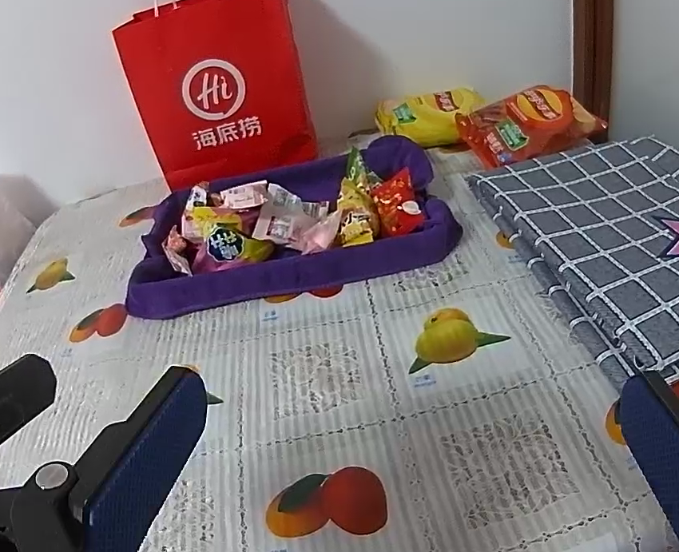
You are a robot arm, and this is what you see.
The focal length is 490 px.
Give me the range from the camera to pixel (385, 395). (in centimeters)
Relative to the camera, pixel (385, 395) sits at a depth of 36.8 centimeters.
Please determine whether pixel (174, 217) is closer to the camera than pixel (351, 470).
No.
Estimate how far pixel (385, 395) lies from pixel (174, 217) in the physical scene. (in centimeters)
As the crow flies, pixel (174, 217) to pixel (385, 395) is 38.5 centimeters.
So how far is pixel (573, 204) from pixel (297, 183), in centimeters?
The distance from pixel (573, 204) to pixel (297, 183) is 34.6 centimeters.
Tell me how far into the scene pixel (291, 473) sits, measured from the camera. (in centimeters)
From where the picture was taken, pixel (291, 473) is about 33.5 centimeters away.
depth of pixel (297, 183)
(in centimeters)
By my estimate, pixel (297, 183) is 63.7 centimeters from the camera.
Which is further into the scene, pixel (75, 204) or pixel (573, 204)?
Comparing pixel (75, 204) with pixel (573, 204), the object at greater depth is pixel (75, 204).
